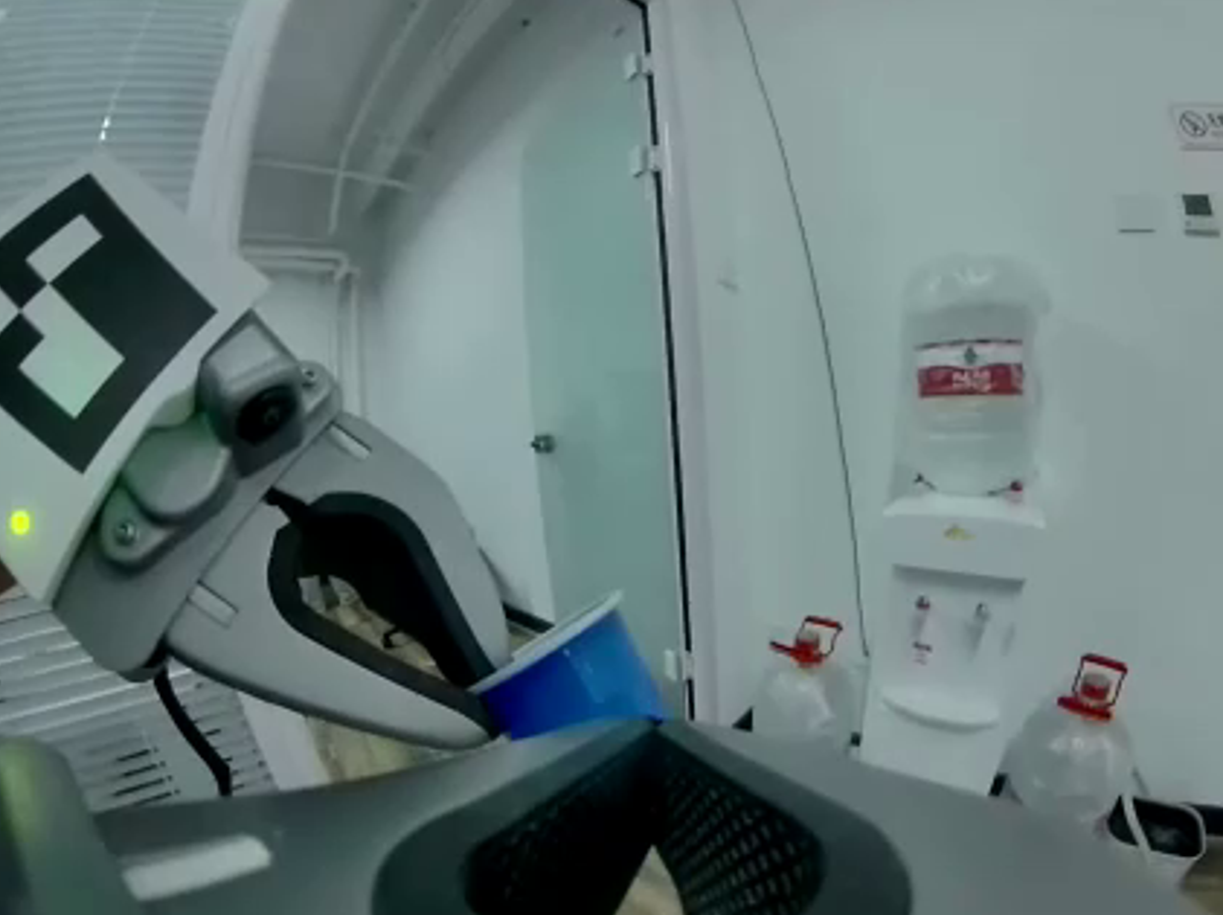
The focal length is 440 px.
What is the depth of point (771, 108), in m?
1.003
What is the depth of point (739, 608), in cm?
127.6
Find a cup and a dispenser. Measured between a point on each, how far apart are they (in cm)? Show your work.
Cup: at (579, 675), depth ≈ 13.1 cm
Dispenser: at (963, 538), depth ≈ 69.3 cm
Offset in the image plane ≈ 57.4 cm
Depth offset = 69.3 - 13.1 = 56.2 cm
Total distance = √(offset in the image plane² + depth offset²) = √(57.4² + 56.2²) = 80.3 cm
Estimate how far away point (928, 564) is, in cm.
74.3
